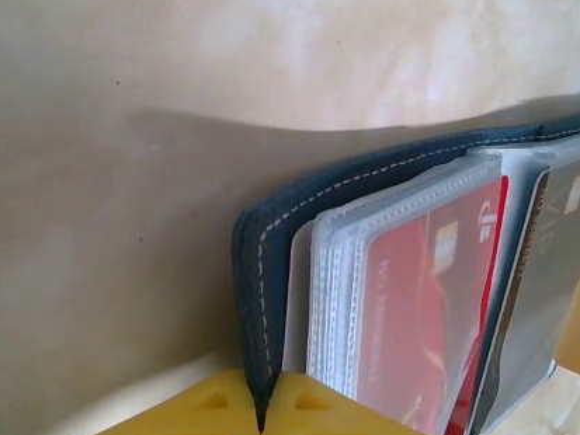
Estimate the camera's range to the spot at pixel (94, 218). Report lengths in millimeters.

82

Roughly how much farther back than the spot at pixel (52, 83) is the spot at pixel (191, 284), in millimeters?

26

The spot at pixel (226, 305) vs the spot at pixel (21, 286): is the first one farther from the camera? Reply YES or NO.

YES

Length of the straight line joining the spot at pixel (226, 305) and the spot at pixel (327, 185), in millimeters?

30

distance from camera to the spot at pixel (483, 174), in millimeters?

120

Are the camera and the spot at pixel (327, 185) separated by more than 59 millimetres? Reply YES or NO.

YES

